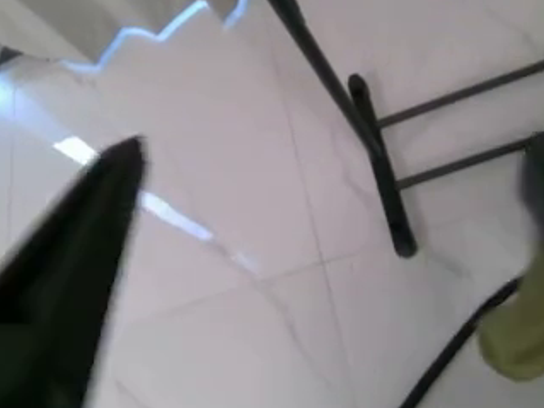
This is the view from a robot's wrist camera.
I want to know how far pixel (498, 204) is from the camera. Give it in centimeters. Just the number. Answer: 100.4
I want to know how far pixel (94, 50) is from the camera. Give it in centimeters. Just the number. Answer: 150.2
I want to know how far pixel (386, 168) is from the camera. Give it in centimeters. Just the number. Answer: 107.9
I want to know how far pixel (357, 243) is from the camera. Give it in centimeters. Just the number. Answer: 108.8
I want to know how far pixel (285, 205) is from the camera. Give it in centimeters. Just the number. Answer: 117.6
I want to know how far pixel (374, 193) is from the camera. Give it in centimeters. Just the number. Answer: 110.7
